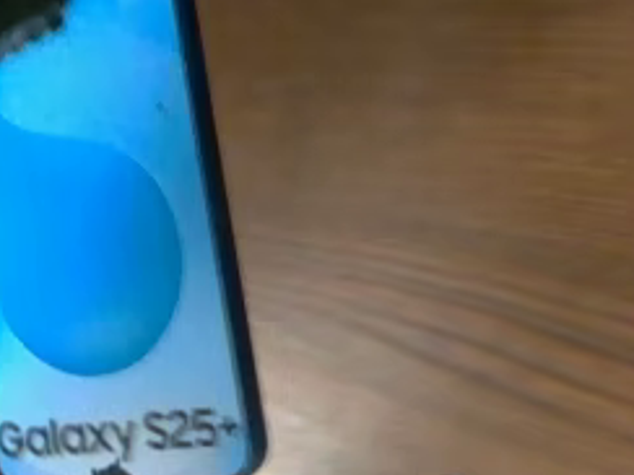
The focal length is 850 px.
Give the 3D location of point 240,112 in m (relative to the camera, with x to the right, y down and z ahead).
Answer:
(-0.030, -0.049, 0.327)

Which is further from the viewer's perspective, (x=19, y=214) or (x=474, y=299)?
(x=474, y=299)

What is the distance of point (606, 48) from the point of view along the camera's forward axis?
231 millimetres

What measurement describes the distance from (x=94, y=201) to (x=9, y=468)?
0.07 meters

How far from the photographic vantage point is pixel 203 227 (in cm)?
18.2

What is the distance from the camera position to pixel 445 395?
27.3cm

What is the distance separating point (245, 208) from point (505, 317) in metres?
0.12

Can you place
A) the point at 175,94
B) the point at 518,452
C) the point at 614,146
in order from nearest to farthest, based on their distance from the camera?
1. the point at 175,94
2. the point at 614,146
3. the point at 518,452

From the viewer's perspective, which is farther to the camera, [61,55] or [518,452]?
[518,452]

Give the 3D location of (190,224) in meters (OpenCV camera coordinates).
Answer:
(-0.028, -0.003, 0.183)

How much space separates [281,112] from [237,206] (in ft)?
0.14

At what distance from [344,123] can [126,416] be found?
0.457 ft

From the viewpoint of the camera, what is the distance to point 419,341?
277 millimetres

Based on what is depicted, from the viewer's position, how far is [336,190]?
0.30m

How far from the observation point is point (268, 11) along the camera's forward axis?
314mm

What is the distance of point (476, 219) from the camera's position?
0.26m

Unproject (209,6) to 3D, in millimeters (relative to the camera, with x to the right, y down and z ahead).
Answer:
(-44, -93, 335)

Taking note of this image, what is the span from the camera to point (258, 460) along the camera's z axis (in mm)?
186

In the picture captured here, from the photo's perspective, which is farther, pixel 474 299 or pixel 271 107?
pixel 271 107

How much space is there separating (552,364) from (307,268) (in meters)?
0.10

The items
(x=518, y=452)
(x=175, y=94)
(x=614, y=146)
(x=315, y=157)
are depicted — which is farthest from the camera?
(x=315, y=157)

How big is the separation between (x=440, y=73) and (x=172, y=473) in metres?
0.15

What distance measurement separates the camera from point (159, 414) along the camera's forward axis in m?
0.19
